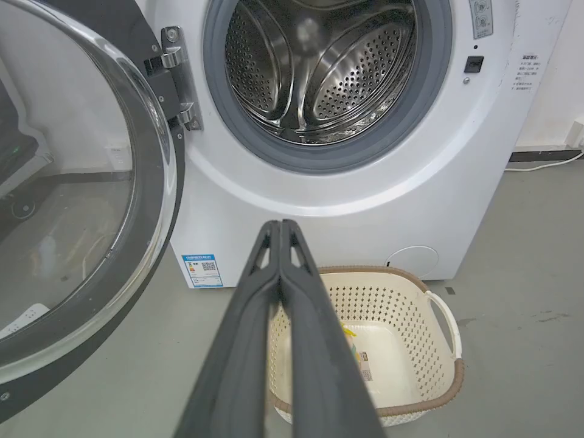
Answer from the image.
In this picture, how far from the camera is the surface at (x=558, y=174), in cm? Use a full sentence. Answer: The distance between the lens and the surface at (x=558, y=174) is 102.3 centimetres.
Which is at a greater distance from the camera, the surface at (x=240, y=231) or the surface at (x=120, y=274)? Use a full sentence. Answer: When the surface at (x=240, y=231) and the surface at (x=120, y=274) are compared by camera distance, the farther is the surface at (x=240, y=231).
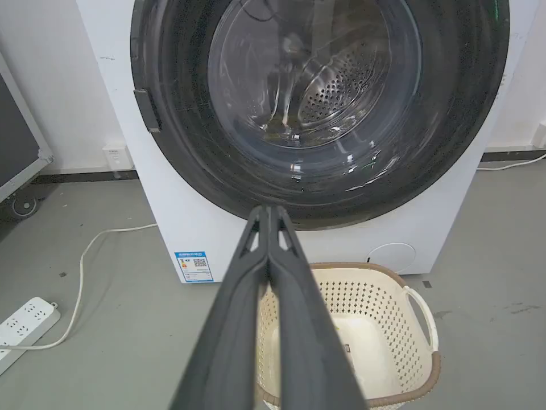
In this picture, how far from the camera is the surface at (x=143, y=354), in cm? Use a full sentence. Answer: The distance between the lens and the surface at (x=143, y=354) is 59.3 centimetres.
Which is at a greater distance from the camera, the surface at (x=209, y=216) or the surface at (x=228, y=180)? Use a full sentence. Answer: When the surface at (x=209, y=216) and the surface at (x=228, y=180) are compared by camera distance, the farther is the surface at (x=209, y=216).
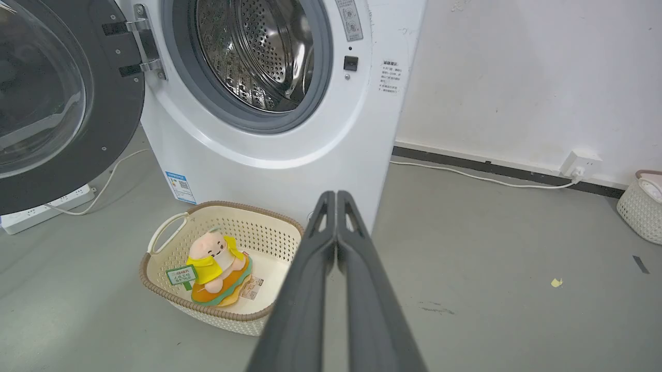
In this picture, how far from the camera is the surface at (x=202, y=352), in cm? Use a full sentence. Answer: The distance between the lens and the surface at (x=202, y=352) is 50.1 centimetres.
